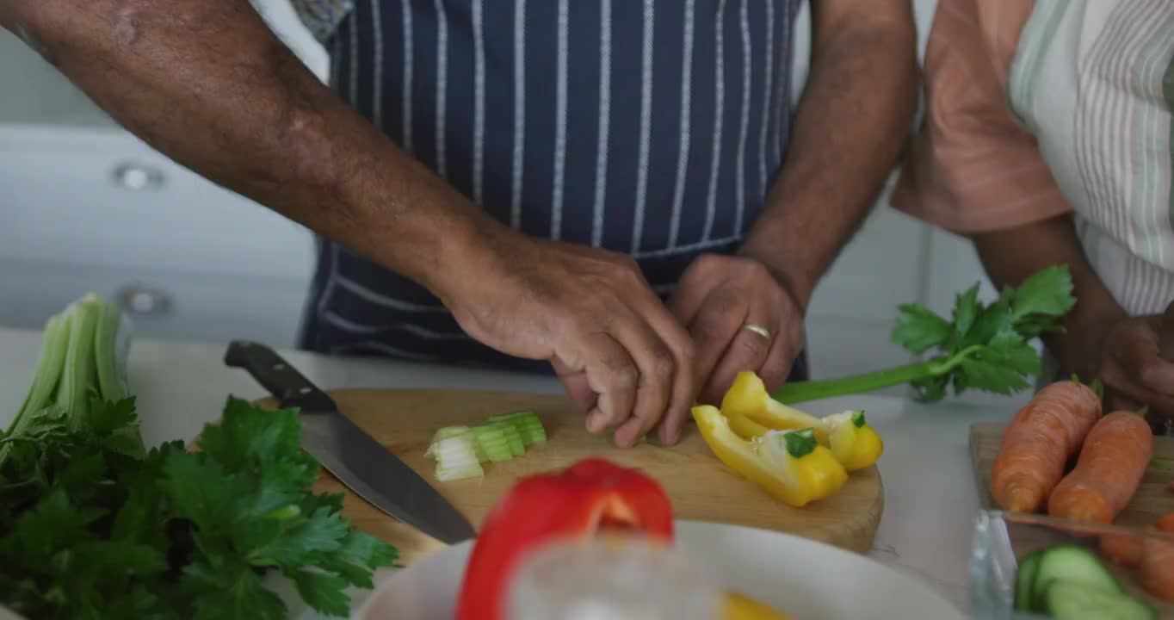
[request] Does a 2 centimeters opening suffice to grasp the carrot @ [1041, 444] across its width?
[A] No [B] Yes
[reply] [A]
